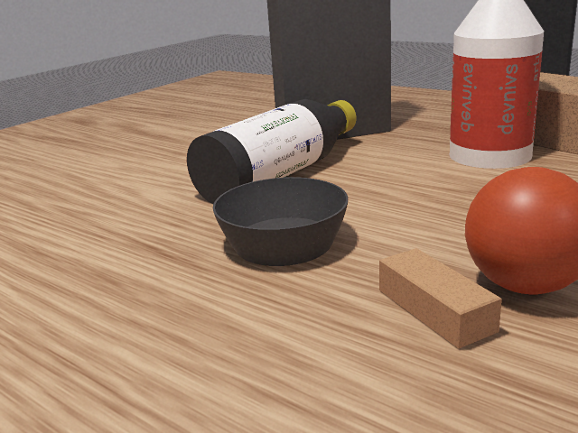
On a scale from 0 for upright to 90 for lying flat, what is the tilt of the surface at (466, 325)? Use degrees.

0

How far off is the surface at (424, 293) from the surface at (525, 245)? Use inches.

2.1

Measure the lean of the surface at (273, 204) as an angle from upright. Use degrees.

22

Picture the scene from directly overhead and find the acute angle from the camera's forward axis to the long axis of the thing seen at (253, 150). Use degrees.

40

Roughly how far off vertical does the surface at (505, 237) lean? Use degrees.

13

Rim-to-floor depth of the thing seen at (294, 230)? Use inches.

1.0

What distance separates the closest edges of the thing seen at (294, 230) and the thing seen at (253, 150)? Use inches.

0.8

